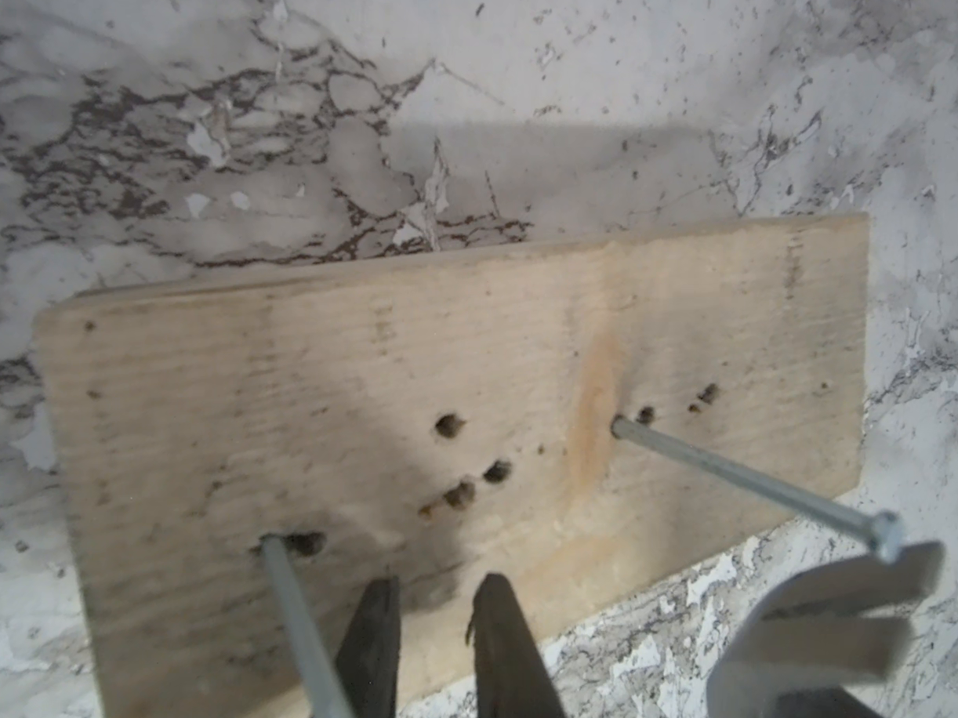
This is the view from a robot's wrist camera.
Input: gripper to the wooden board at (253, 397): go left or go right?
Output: Compared with the jaws, the wooden board at (253, 397) is off to the left.
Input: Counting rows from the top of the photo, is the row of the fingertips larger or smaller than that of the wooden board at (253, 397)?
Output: The row number is larger for the fingertips.
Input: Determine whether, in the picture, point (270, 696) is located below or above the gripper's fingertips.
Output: Point (270, 696) appears below the gripper's fingertips in the picture.
